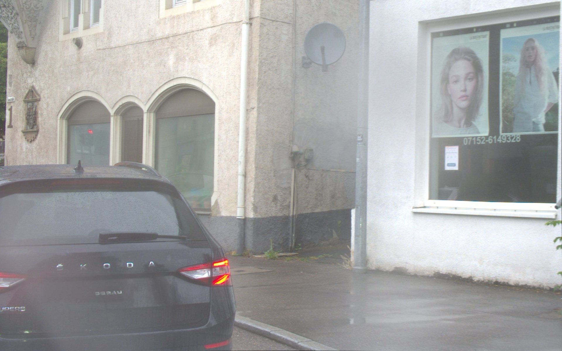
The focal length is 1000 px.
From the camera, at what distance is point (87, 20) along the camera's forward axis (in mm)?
20627

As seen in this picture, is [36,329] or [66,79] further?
[66,79]

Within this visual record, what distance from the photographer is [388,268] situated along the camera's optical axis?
43.2ft

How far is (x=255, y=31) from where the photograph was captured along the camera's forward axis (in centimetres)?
1556

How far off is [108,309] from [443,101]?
27.7ft

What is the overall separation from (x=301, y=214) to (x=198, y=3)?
406 centimetres

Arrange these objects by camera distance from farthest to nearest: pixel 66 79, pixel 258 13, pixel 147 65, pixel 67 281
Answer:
pixel 66 79, pixel 147 65, pixel 258 13, pixel 67 281

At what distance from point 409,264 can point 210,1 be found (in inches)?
256

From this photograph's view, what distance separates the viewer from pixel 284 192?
15791mm

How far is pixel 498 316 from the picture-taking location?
11.8 m

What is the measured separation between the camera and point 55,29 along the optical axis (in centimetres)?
2164

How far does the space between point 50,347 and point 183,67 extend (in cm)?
1265

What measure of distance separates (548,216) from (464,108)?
1860mm

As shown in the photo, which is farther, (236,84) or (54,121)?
(54,121)

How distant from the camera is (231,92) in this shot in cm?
1623

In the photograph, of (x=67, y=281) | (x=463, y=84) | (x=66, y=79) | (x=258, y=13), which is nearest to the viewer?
(x=67, y=281)

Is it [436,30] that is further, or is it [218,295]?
[436,30]

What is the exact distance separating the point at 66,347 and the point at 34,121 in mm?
17891

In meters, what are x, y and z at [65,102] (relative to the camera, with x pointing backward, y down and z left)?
(-21.19, -1.46, 4.51)

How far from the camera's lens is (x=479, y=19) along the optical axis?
1232 centimetres

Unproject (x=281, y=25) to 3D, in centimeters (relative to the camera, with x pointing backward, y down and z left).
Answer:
(-1572, -228, -3)

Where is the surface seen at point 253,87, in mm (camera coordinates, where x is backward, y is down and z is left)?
(-15630, -1304, 398)

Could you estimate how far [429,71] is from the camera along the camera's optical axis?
12.9 metres
